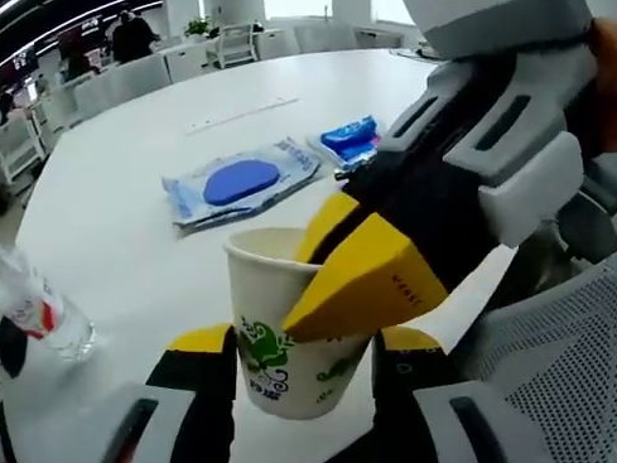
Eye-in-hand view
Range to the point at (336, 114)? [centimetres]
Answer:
about 52.9cm
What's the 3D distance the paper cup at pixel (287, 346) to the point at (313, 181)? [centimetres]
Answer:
about 29.8cm
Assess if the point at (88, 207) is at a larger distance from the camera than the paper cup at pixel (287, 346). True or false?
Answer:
true
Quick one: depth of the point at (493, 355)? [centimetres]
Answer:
about 16.6cm
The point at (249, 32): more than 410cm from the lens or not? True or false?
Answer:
false
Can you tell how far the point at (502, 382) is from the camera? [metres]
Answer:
about 0.140m
